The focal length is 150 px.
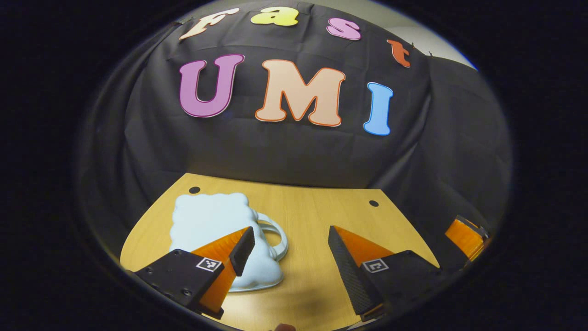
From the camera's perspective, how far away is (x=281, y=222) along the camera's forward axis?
510 mm

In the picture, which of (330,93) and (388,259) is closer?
(388,259)

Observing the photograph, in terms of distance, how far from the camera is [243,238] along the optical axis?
4.29 inches

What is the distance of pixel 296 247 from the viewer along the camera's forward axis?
41.3 cm

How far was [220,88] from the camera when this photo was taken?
0.432m

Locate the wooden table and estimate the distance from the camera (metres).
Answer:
[321, 216], 0.569 metres

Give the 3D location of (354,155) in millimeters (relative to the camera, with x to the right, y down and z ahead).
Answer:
(297, -66, 660)

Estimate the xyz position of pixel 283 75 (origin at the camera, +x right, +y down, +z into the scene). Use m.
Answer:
(-0.038, -0.397, 0.456)

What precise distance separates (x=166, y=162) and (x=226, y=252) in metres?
0.823

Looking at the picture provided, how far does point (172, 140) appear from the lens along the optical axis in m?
0.528

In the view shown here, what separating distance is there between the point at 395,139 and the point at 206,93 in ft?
3.032

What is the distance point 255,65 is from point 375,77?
535 mm

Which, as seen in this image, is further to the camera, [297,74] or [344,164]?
[344,164]

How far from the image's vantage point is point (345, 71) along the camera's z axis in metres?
0.472

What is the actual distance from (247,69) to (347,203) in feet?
2.637

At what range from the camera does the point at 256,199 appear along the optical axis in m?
0.609

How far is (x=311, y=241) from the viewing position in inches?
17.43
